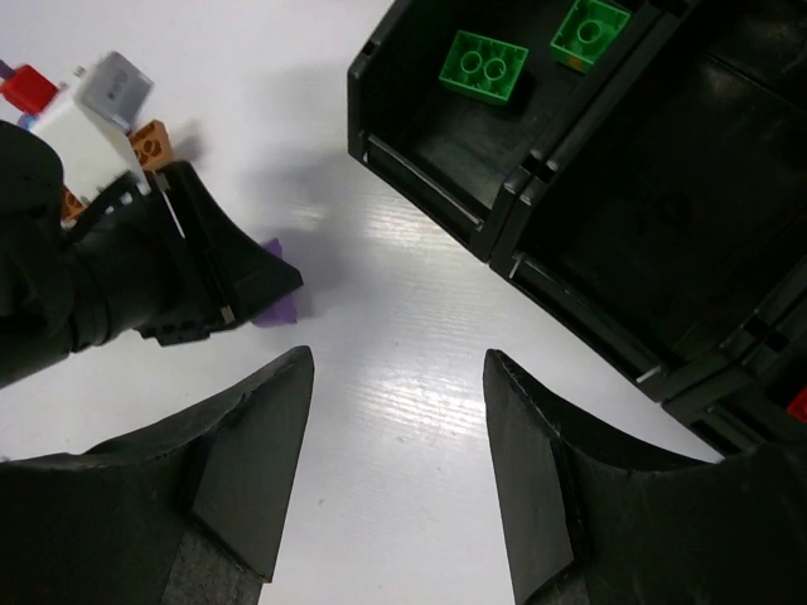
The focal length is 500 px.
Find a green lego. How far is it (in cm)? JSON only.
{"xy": [483, 68], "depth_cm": 30.0}
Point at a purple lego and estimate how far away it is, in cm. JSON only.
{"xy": [281, 314], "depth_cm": 35.7}
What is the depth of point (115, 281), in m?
0.241
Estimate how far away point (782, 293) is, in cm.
20.3
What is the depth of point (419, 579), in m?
0.344
